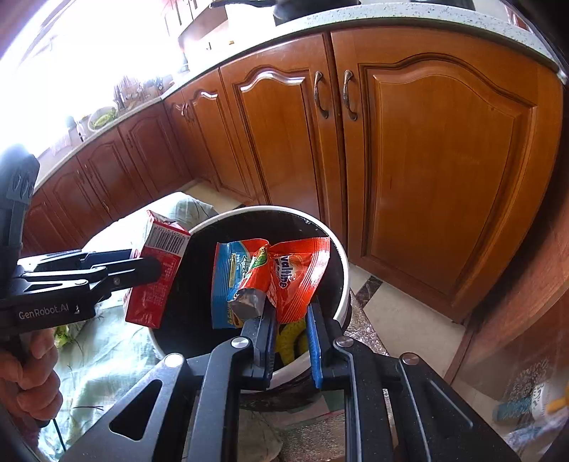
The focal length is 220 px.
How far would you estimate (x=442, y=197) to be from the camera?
1.173 ft

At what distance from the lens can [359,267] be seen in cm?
75.2

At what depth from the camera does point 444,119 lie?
25.8cm

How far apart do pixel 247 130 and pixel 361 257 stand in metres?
0.587

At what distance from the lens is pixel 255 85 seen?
1.684 feet

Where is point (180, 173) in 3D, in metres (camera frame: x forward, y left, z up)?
(1.463, 0.824, 0.536)

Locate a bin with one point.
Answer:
(290,341)

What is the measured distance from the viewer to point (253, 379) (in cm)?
6.6

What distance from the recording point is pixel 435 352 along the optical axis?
1.592ft

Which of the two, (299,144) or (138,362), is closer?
(138,362)

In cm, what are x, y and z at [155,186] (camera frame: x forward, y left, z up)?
(136.6, 98.8, 42.6)

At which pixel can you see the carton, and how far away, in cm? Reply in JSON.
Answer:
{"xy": [152, 299], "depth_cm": 14.1}

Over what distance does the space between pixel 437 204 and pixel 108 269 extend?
51.2cm

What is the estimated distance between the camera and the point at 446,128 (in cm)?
26.6

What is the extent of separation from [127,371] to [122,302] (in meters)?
0.106

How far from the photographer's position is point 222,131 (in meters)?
0.813

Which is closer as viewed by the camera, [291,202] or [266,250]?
[266,250]

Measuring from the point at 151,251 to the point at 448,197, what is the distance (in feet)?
1.564

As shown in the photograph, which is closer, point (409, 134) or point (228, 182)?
point (409, 134)
